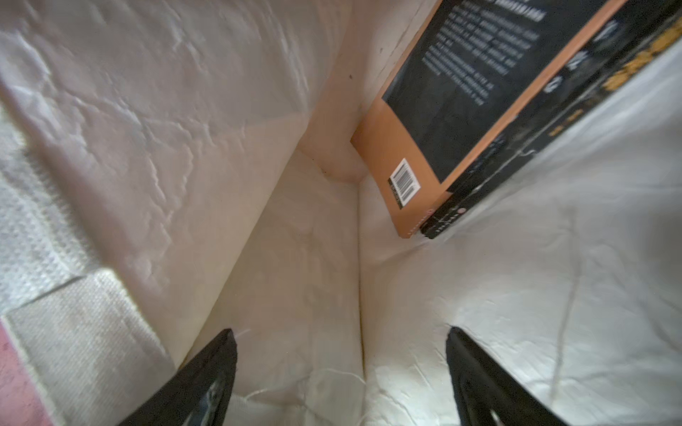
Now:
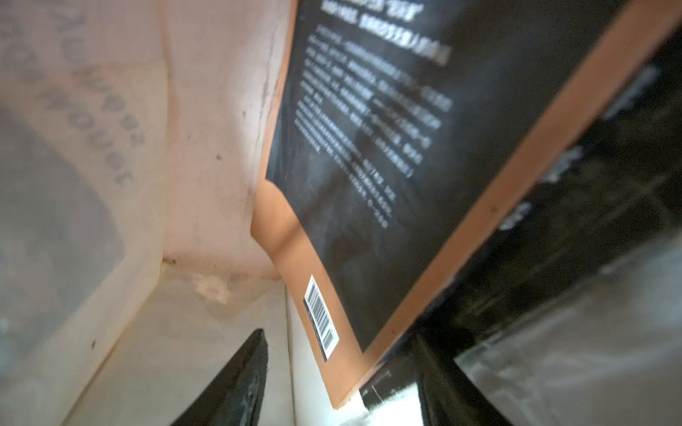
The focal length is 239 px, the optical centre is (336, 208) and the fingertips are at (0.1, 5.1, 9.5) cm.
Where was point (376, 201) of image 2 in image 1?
[478, 93]
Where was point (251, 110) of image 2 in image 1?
[387, 48]
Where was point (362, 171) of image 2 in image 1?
[472, 80]
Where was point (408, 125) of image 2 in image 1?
[512, 50]
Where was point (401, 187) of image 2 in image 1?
[498, 81]
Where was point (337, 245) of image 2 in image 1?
[436, 129]
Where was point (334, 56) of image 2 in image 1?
[470, 18]
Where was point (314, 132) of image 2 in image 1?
[438, 64]
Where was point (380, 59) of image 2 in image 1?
[503, 19]
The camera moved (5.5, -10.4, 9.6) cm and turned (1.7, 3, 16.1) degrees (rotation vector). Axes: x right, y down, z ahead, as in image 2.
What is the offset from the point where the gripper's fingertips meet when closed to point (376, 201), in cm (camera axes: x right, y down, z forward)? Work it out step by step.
Same point in image 1: (478, 93)
Lens distortion: small, but non-square pixels can throw off triangulation
Depth by eye ~ 9.3 cm
Right of the camera = (x - centre x) * depth / focal length = (376 - 336) * 9.3 / 239 = 1.6 cm
Down from the camera = (y - centre y) * depth / focal length = (201 - 208) * 9.3 / 239 = -0.3 cm
From the fingertips = (right, down, depth) - fingertips = (1.6, -0.3, 9.3) - (0.1, 5.1, 9.5) = (1.5, -5.4, -0.2) cm
If I closed now, would that point be between the fingertips? no
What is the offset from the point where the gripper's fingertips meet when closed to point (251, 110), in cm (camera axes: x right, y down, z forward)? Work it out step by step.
Same point in image 1: (387, 48)
Lens distortion: small
With the camera's turn undone = (387, 48) rotated by (-1.7, -3, -16.1) degrees = (329, 53)
Shift in x = 329 - 251 = 78 px
Pixels from centre = 329 - 336 = -7 px
Depth = (focal length * move right - pixels from centre * move ahead) / shift = (239 * 5.5 - (-7) * 9.6) / 78 = (1314.5 - (-67.2)) / 78 = 1381.7 / 78 = 17.7 cm
Right of the camera ~ -6.3 cm
Down from the camera ~ -6.8 cm
From the fingertips = (right, down, depth) - fingertips = (-6.3, -6.8, 17.7) - (0.1, 5.1, 9.5) = (-6.4, -11.9, 8.2) cm
If I closed now, would that point be between the fingertips? no
